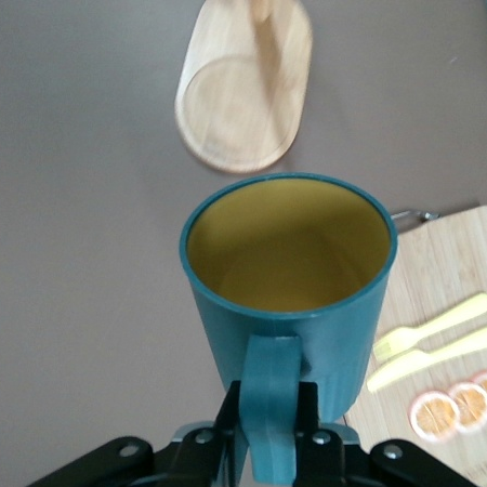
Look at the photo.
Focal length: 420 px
the cup measured width: 6.9 centimetres
the cup observed depth: 21.0 centimetres
the cup length: 11.2 centimetres
